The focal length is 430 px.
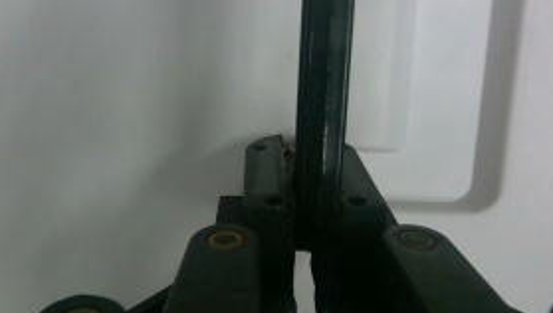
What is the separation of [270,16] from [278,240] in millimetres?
76

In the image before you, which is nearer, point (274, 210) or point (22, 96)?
point (274, 210)

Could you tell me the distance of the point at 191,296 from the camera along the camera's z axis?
0.061 m

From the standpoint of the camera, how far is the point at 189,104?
136 millimetres

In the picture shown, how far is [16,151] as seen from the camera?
5.36 inches

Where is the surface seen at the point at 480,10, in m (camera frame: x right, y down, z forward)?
(0.067, -0.048, 0.144)

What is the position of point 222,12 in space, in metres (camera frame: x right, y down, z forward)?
(-0.016, -0.043, 0.128)

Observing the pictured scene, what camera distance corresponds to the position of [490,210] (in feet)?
0.520

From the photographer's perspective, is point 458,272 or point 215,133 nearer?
point 458,272

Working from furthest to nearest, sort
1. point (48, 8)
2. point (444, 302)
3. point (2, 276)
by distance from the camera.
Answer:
point (2, 276) → point (48, 8) → point (444, 302)

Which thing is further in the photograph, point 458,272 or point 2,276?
point 2,276

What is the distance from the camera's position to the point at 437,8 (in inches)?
5.58

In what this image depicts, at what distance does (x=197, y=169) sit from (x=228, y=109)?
0.023m

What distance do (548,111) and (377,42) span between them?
63 mm

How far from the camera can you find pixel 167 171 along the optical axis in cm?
14.3

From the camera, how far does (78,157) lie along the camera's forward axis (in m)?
0.139

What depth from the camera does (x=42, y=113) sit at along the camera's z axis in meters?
0.134

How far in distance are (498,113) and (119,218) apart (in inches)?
5.33

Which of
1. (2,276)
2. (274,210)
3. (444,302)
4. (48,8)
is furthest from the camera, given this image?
(2,276)

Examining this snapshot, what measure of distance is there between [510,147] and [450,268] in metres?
0.100

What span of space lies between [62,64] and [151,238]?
6.5 cm

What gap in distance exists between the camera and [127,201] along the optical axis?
0.145 meters

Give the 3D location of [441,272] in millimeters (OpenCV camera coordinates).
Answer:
(25, 18, 67)
